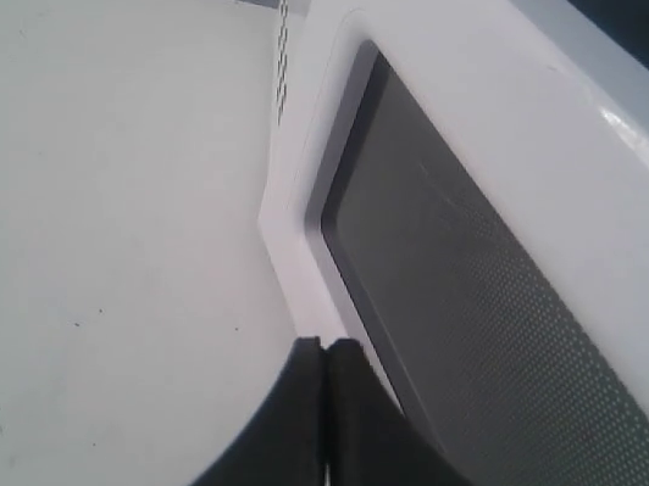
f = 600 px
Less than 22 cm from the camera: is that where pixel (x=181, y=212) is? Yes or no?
no

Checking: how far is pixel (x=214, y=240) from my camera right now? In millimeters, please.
425 mm

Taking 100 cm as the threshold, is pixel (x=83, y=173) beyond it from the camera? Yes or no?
no

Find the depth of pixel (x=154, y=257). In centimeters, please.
39.9 cm

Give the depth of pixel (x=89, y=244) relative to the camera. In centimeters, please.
39.4 cm

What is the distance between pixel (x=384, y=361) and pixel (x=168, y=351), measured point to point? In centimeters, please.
13.1 cm

